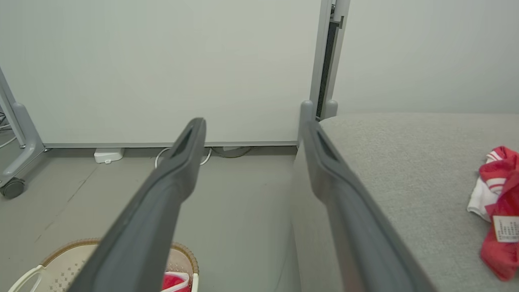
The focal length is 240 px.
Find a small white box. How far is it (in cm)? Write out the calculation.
Location: (107, 155)
Edges: (94, 156), (122, 156)
Apparent span = 122 − 94 = 28 px
Actual span ≈ 9.7 cm
Distance from the camera = focal length × actual span ÷ apparent span = 240 × 9.7 ÷ 28 = 83.1 cm
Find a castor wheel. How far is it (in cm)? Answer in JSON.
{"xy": [11, 190], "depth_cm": 71.9}
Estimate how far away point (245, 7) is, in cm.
64.7
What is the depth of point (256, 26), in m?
0.671
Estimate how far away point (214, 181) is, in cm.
80.6
